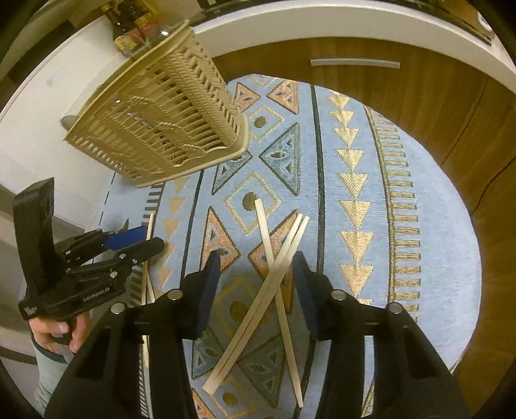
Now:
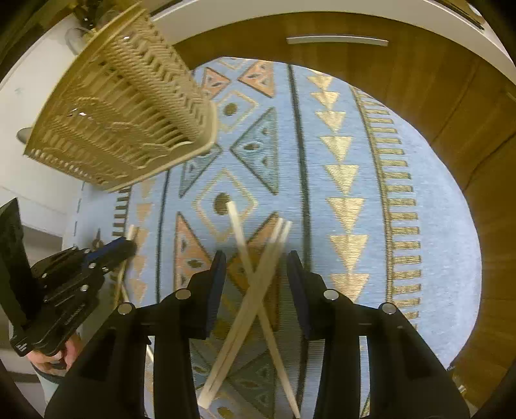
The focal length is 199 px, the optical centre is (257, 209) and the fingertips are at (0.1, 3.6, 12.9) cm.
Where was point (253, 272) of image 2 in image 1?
[273, 260]
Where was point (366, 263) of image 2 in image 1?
[371, 256]
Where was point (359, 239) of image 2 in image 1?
[365, 236]
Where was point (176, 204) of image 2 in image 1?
[209, 199]
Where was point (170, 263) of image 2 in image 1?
[198, 250]
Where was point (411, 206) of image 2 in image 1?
[412, 210]
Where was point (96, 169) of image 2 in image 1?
[134, 163]
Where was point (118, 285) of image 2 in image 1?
[144, 272]
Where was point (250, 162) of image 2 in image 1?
[275, 167]
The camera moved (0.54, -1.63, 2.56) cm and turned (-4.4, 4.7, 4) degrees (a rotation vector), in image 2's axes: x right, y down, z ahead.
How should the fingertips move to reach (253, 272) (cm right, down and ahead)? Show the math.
Match in image 1: (273, 260)
Lens distortion: small
Corrected for the turn = (273, 260) rotated by (4.4, -4.7, -4) degrees = (259, 243)
Parallax in y = 243 - 272 = -29 px
Pixels from centre = 243 - 209 = 34 px
Depth = (focal length × move down - pixels from centre × move ahead) / parallax = (199 × (-1.63) - 34 × 2.56) / (-29) = (-324.37 - 87.04) / (-29) = -411.41 / (-29) = 14.2 cm
Right of the camera = (x - centre x) × depth / focal length = (253 - 257) × 14.2 / 199 = -0.3 cm
Down from the camera = (y - centre y) × depth / focal length = (272 - 209) × 14.2 / 199 = 4.5 cm
From the fingertips = (right, down, depth) - fingertips = (-0.3, 4.5, 14.2) - (0.1, 3.6, 12.9) = (-0.4, 0.9, 1.3) cm
Between the fingers? maybe
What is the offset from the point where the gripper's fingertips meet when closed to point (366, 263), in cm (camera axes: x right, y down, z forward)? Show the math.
Match in image 1: (371, 256)
Lens distortion: large, but it has little effect on this depth
Corrected for the turn = (371, 256) rotated by (4.4, -4.7, -4) degrees = (351, 231)
Parallax in y = 231 - 263 = -32 px
Pixels from centre = 231 - 209 = 22 px
Depth = (focal length × move down - pixels from centre × move ahead) / parallax = (199 × (-1.63) - 22 × 2.56) / (-32) = (-324.37 - 56.32) / (-32) = -380.69 / (-32) = 11.9 cm
Right of the camera ≈ 7.5 cm
Down from the camera ≈ 3.7 cm
From the fingertips = (right, down, depth) - fingertips = (7.5, 3.7, 11.9) - (0.1, 3.6, 12.9) = (7.4, 0.1, -1.0) cm
Between the fingers? no
